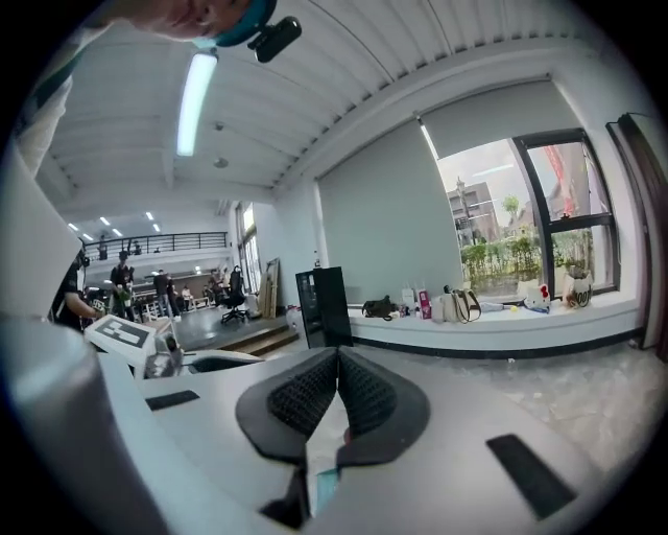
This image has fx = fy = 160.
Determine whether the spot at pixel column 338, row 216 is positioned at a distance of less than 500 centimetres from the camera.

Yes

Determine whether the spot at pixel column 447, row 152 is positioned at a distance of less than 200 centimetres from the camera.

Yes

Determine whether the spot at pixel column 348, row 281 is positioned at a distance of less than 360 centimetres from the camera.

Yes

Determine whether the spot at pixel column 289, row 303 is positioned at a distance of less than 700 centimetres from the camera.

Yes

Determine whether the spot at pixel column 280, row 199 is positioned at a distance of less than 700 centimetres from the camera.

Yes

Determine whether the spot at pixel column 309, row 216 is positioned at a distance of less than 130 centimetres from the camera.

No

